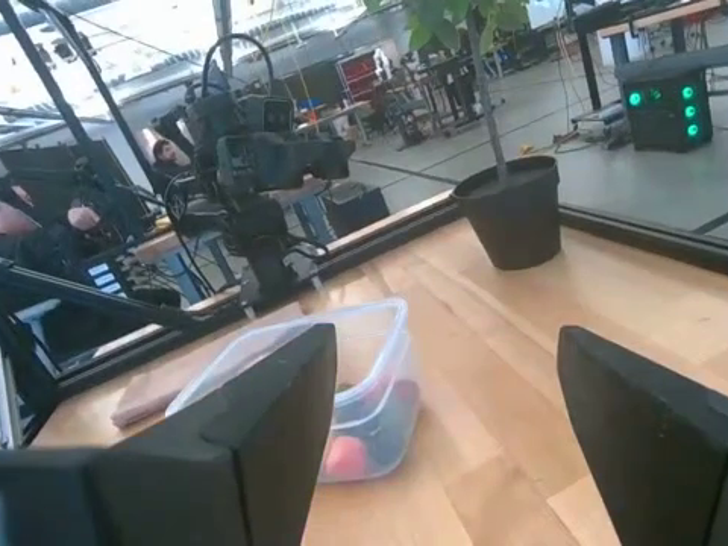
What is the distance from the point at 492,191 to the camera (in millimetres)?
511

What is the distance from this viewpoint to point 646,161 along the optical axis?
323.4 cm

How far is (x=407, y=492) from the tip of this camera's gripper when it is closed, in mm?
241

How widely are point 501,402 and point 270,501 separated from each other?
0.315 m

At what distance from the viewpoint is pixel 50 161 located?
2149 millimetres

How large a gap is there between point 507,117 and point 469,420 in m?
4.913

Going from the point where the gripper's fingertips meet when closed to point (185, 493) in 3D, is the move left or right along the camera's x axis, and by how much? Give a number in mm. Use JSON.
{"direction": "left", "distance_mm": 37}

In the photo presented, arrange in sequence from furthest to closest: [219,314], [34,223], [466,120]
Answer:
[466,120] → [34,223] → [219,314]

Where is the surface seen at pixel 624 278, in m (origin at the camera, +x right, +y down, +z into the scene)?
(0.243, 0.005, 0.436)

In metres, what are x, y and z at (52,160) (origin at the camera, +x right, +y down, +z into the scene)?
(-1.288, -0.470, 2.153)

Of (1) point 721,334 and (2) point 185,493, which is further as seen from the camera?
(1) point 721,334

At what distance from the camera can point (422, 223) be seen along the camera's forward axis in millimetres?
769

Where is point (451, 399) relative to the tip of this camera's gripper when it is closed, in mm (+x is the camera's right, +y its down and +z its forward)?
(48, 81, 273)

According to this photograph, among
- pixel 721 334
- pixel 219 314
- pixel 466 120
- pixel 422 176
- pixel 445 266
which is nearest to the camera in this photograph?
pixel 721 334

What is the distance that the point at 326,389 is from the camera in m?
0.090

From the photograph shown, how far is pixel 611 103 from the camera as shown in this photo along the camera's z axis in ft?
13.269

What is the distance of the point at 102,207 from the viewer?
2179mm

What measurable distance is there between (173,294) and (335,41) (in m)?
3.224

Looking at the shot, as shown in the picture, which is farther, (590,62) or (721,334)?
(590,62)

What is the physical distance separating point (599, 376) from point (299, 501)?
0.055m

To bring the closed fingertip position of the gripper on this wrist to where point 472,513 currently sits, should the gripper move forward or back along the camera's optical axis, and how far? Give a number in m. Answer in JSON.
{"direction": "forward", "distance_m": 0.172}

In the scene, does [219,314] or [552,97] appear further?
[552,97]

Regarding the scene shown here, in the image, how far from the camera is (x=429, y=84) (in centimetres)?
475.3

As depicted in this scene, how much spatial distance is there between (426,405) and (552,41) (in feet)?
17.097

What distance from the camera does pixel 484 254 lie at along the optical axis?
2.004ft

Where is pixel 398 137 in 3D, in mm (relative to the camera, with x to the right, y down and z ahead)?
(348, -1341, 4845)

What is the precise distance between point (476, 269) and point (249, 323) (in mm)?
332
